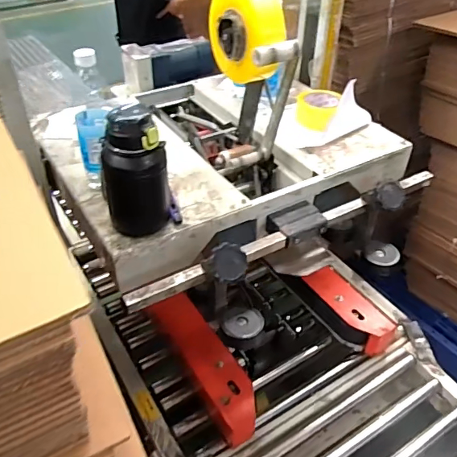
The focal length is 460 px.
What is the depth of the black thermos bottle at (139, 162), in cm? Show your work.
Endpoints: (128, 105), (139, 237)
True size: about 20.8 cm
Size in the image = sqrt((139 - 128)^2 + (237 - 105)^2) = 132 px
Distance from the camera = focal length * true size / size in the image = 460 * 20.8 / 132 = 72.5 cm
